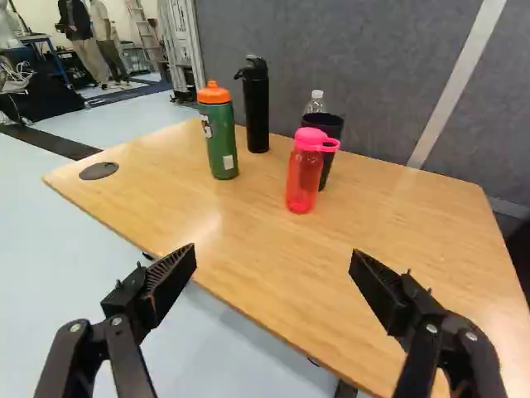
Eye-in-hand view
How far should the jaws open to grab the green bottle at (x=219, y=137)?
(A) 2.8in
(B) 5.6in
A
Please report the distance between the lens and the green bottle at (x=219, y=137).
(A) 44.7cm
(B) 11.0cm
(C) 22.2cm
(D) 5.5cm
A
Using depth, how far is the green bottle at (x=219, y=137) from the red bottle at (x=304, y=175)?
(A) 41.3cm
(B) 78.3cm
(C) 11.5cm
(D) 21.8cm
D
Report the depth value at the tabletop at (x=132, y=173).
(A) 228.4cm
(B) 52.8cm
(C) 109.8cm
B
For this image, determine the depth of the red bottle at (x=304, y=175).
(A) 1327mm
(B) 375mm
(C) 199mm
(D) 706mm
B
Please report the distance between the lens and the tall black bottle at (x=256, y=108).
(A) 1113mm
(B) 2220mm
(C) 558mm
C
